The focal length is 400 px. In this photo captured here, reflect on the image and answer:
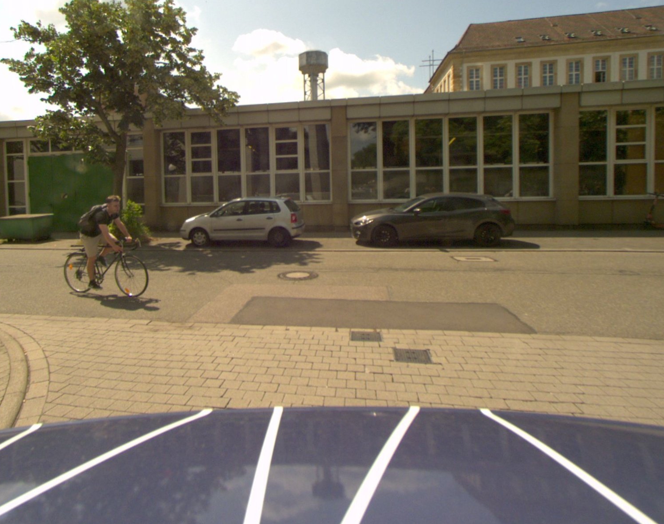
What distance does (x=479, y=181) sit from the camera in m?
15.0

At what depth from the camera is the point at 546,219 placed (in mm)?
15019

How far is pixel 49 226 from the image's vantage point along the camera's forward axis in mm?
13741

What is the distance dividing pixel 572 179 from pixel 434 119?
16.1 feet

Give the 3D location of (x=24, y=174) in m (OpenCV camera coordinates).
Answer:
(-13.68, -3.79, 15.91)

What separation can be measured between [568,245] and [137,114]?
542 inches

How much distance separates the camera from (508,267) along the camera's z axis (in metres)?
10.2

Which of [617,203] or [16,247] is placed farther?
[617,203]

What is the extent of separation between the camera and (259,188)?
15526mm

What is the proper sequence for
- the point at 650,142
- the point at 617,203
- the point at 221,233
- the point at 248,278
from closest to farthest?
the point at 248,278 → the point at 221,233 → the point at 650,142 → the point at 617,203

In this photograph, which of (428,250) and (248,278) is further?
(428,250)

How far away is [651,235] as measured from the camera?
48.2 feet

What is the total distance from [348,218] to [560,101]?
8016mm

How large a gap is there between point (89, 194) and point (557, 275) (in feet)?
55.1

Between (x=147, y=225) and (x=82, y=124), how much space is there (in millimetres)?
4525

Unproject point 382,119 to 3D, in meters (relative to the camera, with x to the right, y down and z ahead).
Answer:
(1.77, -5.11, 14.28)

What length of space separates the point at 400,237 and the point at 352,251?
5.18 feet

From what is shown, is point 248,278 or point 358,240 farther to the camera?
point 358,240

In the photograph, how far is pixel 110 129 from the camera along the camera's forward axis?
1219cm

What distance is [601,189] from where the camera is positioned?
52.5 feet

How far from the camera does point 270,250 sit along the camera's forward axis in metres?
12.0

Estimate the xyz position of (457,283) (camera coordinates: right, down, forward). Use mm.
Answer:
(2395, 369, 8484)

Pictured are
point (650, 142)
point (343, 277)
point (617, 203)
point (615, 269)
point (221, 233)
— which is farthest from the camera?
point (617, 203)
